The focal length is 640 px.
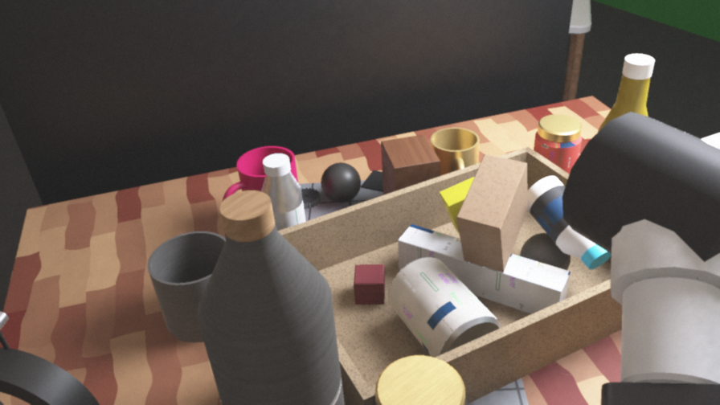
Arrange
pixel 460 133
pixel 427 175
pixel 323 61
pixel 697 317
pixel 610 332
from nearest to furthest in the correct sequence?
pixel 697 317 < pixel 610 332 < pixel 427 175 < pixel 460 133 < pixel 323 61

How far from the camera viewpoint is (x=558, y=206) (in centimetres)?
70.0

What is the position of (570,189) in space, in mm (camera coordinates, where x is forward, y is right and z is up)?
(474, 156, 10)

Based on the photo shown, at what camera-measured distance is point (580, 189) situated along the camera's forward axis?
0.466m

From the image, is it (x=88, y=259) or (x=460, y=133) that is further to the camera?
(x=460, y=133)

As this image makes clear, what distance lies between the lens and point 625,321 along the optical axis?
0.417m

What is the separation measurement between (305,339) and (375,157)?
0.637m

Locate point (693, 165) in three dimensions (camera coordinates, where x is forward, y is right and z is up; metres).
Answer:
(0.418, 0.218, 0.024)

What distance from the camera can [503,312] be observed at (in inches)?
28.15

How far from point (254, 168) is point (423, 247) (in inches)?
10.56

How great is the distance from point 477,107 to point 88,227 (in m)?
0.718

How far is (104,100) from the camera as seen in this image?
39.75 inches

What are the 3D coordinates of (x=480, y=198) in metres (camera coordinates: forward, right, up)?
(0.651, 0.123, 0.004)

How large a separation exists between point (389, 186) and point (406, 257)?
0.430ft

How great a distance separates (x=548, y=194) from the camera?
0.710 metres

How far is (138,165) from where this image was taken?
1.086 metres

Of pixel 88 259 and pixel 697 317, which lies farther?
pixel 88 259

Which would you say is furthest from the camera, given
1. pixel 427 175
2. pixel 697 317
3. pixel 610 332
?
pixel 427 175

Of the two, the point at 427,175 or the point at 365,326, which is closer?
the point at 365,326

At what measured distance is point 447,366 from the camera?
19.40 inches

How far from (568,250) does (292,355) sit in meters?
0.404

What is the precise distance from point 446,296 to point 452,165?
28.1cm

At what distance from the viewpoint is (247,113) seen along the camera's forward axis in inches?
42.96
